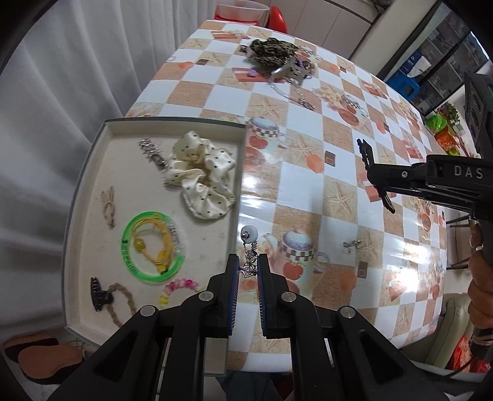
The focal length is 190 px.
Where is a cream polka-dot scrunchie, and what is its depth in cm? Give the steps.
Location: (199, 166)
Edges: (182, 193), (229, 152)
Size in pixels = √((229 − 182)² + (193 − 152)²) = 62 px
Physical size ≈ 6.7 cm
Depth = focal length × physical size / size in pixels = 190 × 6.7 / 62 = 20.5 cm
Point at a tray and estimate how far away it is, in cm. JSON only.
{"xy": [117, 162], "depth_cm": 21.4}
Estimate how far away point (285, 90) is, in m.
0.299
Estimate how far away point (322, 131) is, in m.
0.286
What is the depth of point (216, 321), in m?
0.068
